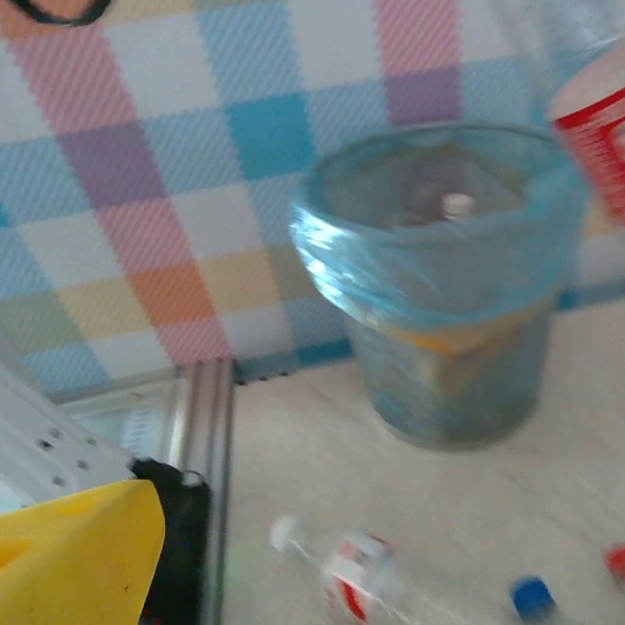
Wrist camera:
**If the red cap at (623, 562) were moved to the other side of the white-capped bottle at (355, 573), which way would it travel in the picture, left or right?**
left

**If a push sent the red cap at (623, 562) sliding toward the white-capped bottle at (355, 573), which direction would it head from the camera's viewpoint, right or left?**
left

